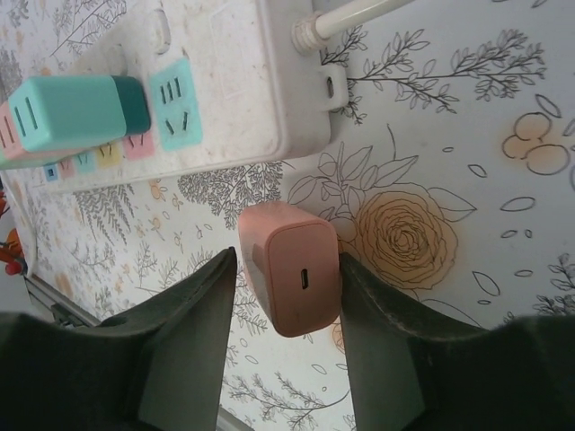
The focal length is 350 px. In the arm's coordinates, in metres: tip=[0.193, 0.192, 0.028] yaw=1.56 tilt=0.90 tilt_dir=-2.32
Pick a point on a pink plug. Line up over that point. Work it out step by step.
Pink plug: pixel (292, 287)
Where the gripper would land: (285, 259)
Error right in the picture ≈ 0.021 m
Error up in the picture ≈ 0.003 m
Picture right, in the arm's axes = (cos(yaw), sin(yaw)) = (cos(1.56), sin(1.56)) = (0.011, 1.000)
Picture up, in the arm's axes = (-sin(yaw), cos(yaw)) = (-1.000, 0.011)
Move = error right × picture right + error up × picture up = 0.021 × (0.011, 1.000) + 0.003 × (-1.000, 0.011) = (-0.003, 0.021) m
New position = tip + move = (0.193, 0.192) + (-0.003, 0.021) = (0.190, 0.213) m
Distance to move = √((-0.003)² + 0.021²) = 0.021 m
Lined up before the move (within 0.02 m)? 0.021 ≥ 0.02, so no
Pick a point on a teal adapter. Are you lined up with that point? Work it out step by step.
Teal adapter: pixel (67, 112)
Where the gripper would land: (285, 259)
Error right in the picture ≈ -0.072 m
Error up in the picture ≈ 0.060 m
Picture right, in the arm's axes = (cos(yaw), sin(yaw)) = (cos(1.56), sin(1.56)) = (0.011, 1.000)
Picture up, in the arm's axes = (-sin(yaw), cos(yaw)) = (-1.000, 0.011)
Move = error right × picture right + error up × picture up = -0.072 × (0.011, 1.000) + 0.060 × (-1.000, 0.011) = (-0.061, -0.071) m
New position = tip + move = (0.193, 0.192) + (-0.061, -0.071) = (0.132, 0.121) m
Distance to move = √((-0.061)² + (-0.071)²) = 0.094 m
Lined up (within 0.02 m)? 0.094 ≥ 0.02, so no
